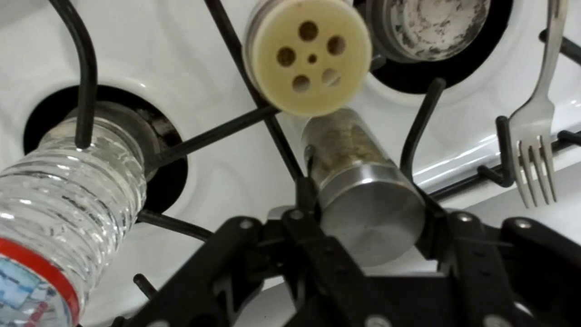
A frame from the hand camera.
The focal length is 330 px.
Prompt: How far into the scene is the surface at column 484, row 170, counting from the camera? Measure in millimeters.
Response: 225

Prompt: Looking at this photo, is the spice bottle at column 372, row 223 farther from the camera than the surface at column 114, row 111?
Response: No

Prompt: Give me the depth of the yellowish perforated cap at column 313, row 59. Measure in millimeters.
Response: 109

